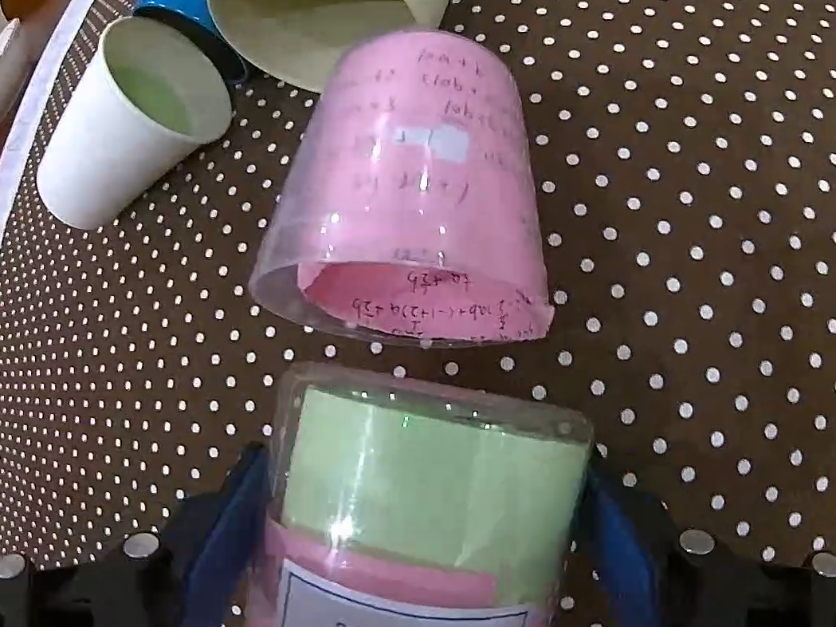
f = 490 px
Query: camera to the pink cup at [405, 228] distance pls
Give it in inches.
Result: 3.5 inches
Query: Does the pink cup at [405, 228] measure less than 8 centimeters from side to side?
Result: yes
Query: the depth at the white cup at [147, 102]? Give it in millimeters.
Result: 163 millimeters
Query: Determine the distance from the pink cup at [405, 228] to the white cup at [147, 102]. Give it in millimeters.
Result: 149 millimeters
